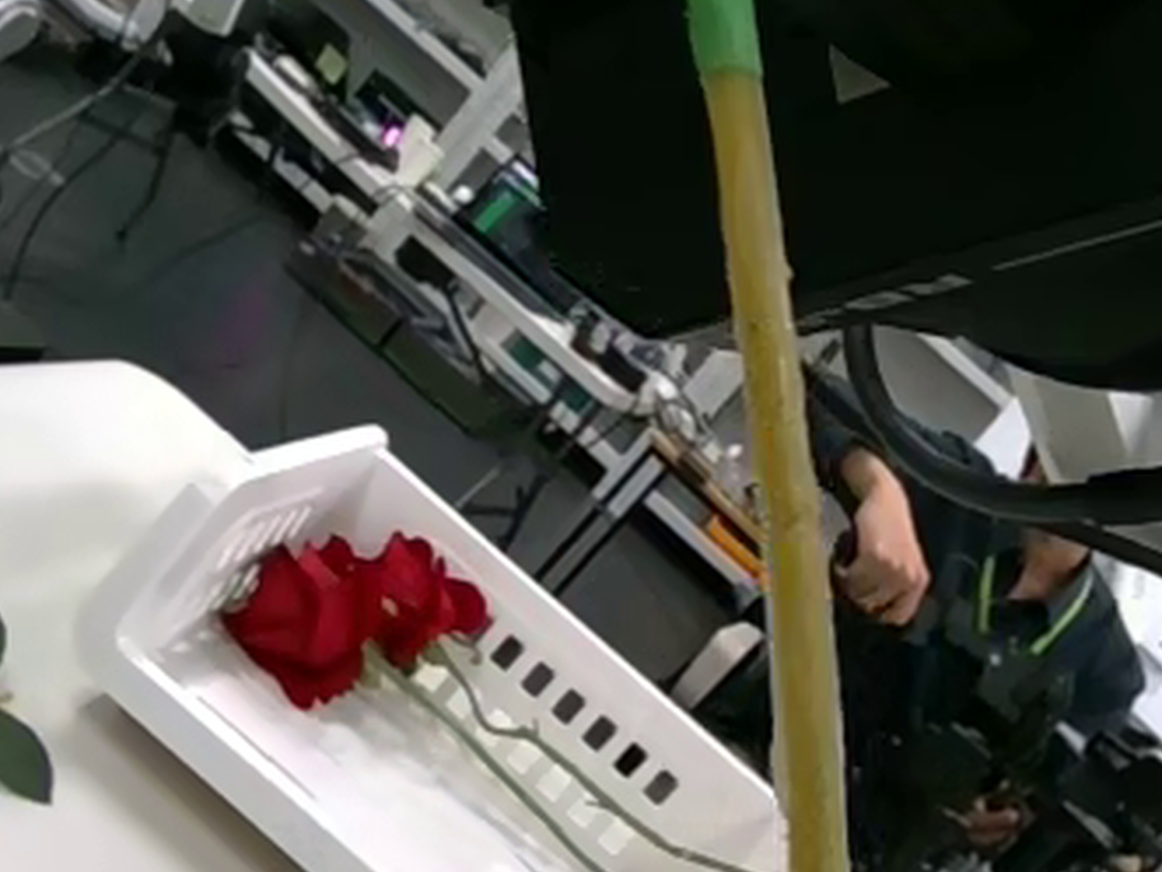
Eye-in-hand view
How much is the width of the red rose at (309, 621)? Answer: around 0.077m
How far back from the lens is the red rose at (309, 621)? Answer: around 0.730m
